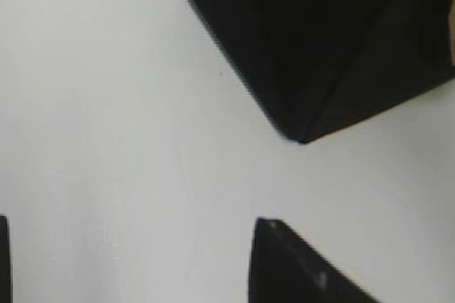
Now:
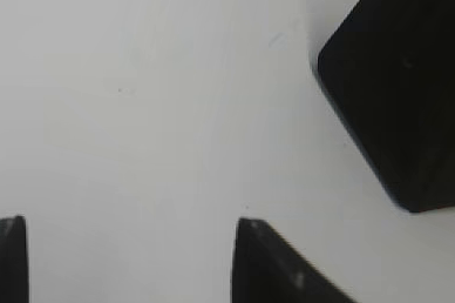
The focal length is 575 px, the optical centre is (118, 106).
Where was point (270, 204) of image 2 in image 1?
[148, 174]
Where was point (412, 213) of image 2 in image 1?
[301, 144]
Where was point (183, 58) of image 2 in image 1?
out of view
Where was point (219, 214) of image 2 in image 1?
[94, 203]
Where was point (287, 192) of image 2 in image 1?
[166, 152]
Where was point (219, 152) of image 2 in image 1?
[84, 121]
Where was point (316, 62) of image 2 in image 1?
out of view
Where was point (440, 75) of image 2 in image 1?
out of view
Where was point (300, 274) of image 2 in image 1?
on the gripper
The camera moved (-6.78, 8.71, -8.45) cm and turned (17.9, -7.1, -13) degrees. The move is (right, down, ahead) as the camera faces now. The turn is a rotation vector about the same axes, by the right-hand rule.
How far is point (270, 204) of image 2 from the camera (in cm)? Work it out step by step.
In image 1: (148, 174)
Lens distortion: small
Corrected for the turn = (148, 174) rotated by (-17.9, 7.1, 13) degrees = (187, 385)
Parallax in y = 385 - 204 = 181 px
Pixels from centre = 385 - 106 = 279 px
Depth = (focal length * move down - pixels from centre * move ahead) / parallax = (575 * 8.71 - 279 * (-8.45)) / 181 = (5008.25 - (-2357.55)) / 181 = 7365.8 / 181 = 40.7 cm
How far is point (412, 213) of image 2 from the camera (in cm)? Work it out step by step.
In image 1: (301, 144)
Lens distortion: small
Corrected for the turn = (301, 144) rotated by (-17.9, 7.1, 13) degrees = (366, 397)
Parallax in y = 397 - 213 = 184 px
Pixels from centre = 397 - 106 = 291 px
Depth = (focal length * move down - pixels from centre * move ahead) / parallax = (575 * 8.71 - 291 * (-8.45)) / 184 = (5008.25 - (-2458.95)) / 184 = 7467.2 / 184 = 40.6 cm
